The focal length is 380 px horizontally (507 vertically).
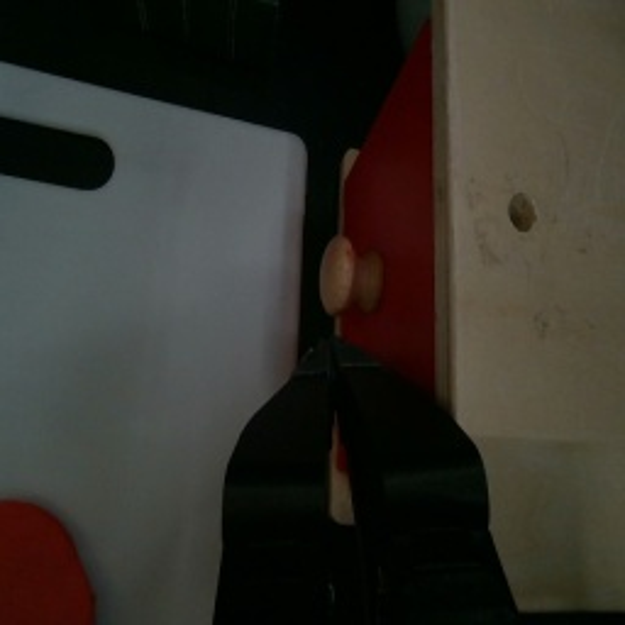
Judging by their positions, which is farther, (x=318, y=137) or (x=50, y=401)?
(x=318, y=137)

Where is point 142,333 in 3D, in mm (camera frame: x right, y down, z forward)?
(-77, 7, 175)

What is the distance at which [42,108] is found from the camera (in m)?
0.184

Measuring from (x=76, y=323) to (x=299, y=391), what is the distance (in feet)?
0.403

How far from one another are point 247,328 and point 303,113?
0.101 meters

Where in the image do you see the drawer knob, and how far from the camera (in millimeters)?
(350,274), 147 millimeters

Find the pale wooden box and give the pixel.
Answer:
[538,245]

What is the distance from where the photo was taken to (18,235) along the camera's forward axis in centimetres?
17.1

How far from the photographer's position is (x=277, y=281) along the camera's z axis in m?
0.196

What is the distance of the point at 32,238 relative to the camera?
0.172m

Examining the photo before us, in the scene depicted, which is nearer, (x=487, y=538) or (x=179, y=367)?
(x=487, y=538)

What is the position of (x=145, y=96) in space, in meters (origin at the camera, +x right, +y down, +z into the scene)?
(-0.086, -0.085, 0.198)

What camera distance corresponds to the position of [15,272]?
16.8cm

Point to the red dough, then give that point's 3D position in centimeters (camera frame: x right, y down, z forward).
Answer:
(35, 562), at (-10.5, 7.1, 14.4)

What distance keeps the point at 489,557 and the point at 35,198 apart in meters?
0.206

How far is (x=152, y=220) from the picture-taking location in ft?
0.612

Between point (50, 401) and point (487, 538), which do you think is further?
point (50, 401)

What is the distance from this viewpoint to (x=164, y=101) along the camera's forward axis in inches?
7.86

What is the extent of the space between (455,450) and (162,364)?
0.456ft

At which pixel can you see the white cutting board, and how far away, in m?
(172, 318), 0.180 m

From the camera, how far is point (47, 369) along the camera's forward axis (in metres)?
0.163
